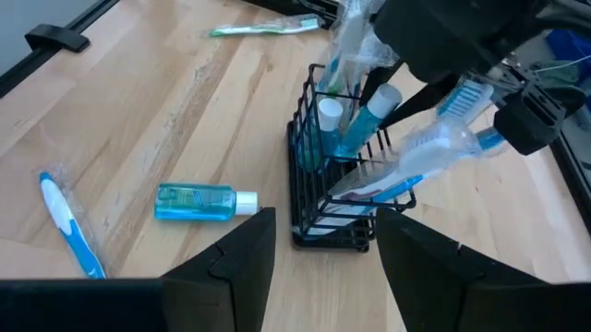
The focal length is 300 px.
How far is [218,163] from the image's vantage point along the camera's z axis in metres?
0.321

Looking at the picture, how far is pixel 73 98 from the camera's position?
1.049 ft

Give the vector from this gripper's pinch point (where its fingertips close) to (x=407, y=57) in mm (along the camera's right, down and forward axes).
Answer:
(50, -79, 53)

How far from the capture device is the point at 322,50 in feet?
1.600

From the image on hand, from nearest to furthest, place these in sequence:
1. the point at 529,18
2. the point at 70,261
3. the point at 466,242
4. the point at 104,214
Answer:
the point at 529,18 → the point at 70,261 → the point at 104,214 → the point at 466,242

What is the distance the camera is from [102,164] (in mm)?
287

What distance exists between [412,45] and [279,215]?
20.3cm

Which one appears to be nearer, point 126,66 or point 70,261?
point 70,261

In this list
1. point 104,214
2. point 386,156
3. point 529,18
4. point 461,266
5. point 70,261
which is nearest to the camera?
point 461,266

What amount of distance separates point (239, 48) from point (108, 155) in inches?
9.49

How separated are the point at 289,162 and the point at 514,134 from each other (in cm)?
21.7

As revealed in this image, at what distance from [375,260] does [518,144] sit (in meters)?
0.175

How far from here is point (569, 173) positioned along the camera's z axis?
458mm

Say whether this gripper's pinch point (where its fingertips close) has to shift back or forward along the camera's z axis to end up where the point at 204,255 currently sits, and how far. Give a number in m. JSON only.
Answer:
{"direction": "back", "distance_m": 0.042}

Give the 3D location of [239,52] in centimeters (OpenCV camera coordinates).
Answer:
(-8.3, -16.8, 43.3)

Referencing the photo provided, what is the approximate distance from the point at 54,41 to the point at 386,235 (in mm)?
440

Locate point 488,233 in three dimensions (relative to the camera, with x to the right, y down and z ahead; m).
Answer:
(0.235, 0.082, 0.360)

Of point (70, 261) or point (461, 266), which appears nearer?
point (461, 266)

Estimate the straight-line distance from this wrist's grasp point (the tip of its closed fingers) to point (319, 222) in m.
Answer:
0.144

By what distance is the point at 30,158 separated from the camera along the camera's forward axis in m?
0.272

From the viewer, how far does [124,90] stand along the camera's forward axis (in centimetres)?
34.2

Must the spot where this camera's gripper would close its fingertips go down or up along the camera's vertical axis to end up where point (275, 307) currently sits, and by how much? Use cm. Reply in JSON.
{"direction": "down", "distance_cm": 10.3}

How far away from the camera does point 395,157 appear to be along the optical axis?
19.4cm

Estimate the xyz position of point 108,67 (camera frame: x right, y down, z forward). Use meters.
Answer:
(-0.227, -0.120, 0.356)

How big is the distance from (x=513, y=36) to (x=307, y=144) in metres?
0.179

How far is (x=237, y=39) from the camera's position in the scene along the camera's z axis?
17.67 inches

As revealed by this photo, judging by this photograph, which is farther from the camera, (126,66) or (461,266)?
(126,66)
